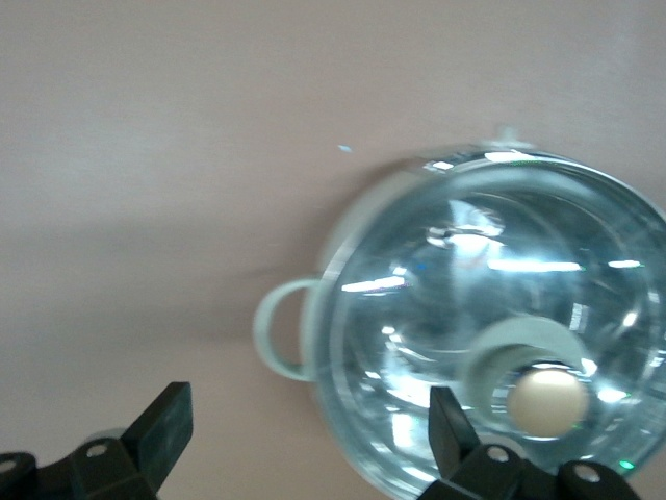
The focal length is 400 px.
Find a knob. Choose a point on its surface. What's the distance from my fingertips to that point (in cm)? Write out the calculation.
Where the fingertips would meet: at (310, 407), depth ~ 16.4 cm
Knob: at (548, 401), depth ~ 19.3 cm
Forward = object depth - fingertip depth = 19.3 - 16.4 = 2.9 cm
Right of the fingertips ~ 11.3 cm
Down from the fingertips ~ 0.9 cm
Straight-line distance = sqrt(forward**2 + right**2 + down**2) = sqrt(2.9**2 + 11.3**2 + 0.9**2) = 11.7 cm
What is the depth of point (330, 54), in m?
0.342
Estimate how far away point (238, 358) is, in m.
0.400
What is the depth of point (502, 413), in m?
0.199
